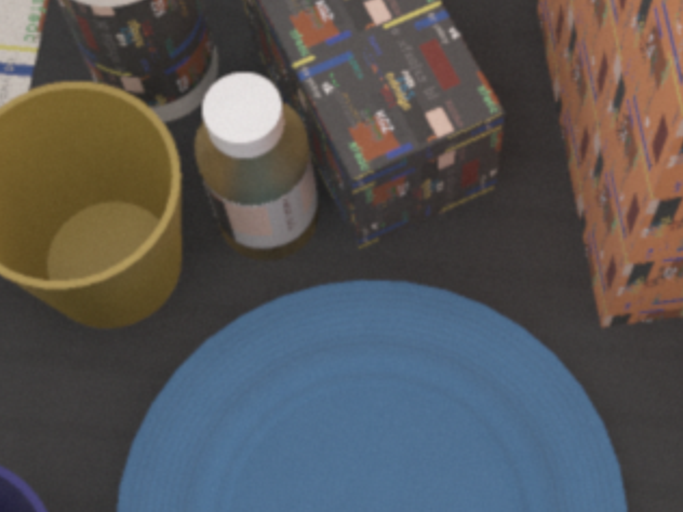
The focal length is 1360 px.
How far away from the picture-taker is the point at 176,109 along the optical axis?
632 mm

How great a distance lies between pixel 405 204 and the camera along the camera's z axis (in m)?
0.587

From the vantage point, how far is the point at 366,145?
0.547 meters

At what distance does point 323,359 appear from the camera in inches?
22.88

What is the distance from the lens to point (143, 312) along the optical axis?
592 millimetres

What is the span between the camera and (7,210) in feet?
1.887

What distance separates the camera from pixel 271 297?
0.603 metres

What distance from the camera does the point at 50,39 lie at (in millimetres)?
660
